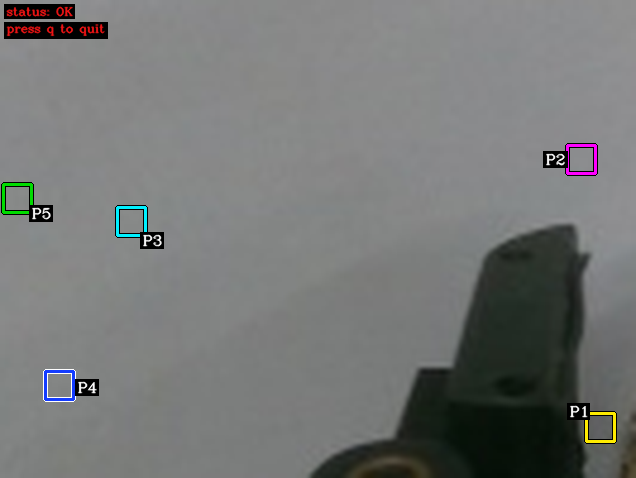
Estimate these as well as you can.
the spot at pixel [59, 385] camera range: 0.125m
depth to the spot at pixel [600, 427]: 0.111m
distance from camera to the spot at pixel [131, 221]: 0.132m
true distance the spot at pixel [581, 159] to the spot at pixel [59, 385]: 0.065m
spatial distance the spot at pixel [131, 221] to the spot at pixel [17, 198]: 0.014m
